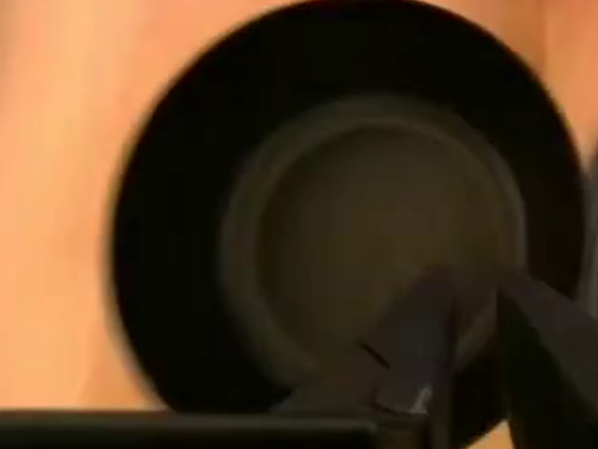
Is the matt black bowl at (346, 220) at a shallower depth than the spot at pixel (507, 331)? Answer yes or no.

No.

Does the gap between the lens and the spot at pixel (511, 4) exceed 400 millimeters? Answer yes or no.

No.

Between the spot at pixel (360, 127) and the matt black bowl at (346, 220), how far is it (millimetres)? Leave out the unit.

38

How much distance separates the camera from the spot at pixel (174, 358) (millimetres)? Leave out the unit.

218

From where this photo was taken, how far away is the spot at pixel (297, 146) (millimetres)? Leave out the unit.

251

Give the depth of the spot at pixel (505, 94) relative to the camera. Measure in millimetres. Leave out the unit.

199

